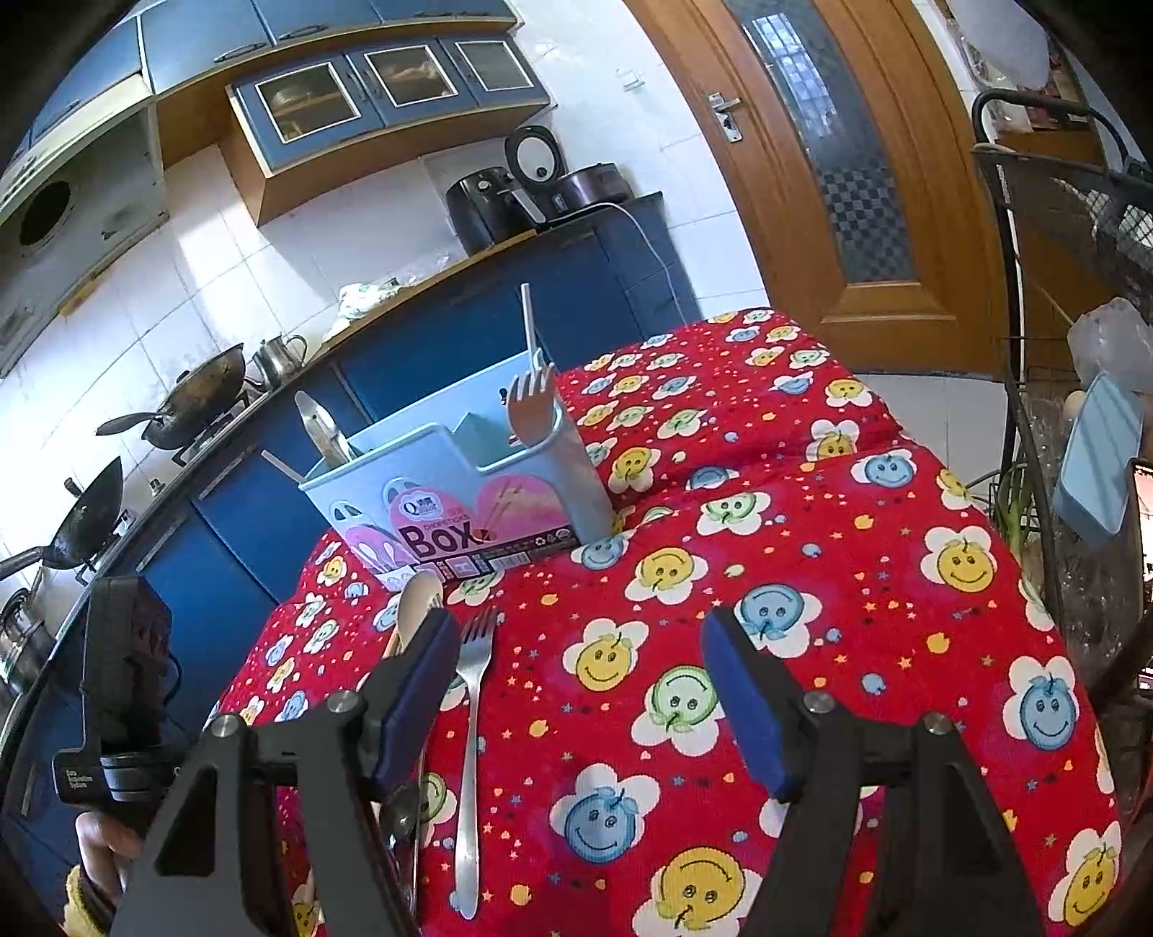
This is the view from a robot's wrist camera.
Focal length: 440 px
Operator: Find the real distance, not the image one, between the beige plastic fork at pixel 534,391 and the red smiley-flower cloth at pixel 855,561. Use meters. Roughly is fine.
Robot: About 0.17 meters, straight-line.
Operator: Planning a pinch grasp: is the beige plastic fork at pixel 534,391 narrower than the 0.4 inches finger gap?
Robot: No
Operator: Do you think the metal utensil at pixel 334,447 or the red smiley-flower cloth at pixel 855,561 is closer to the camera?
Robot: Should be the red smiley-flower cloth.
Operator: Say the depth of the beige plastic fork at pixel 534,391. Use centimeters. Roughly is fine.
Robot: Looks like 21 centimeters.
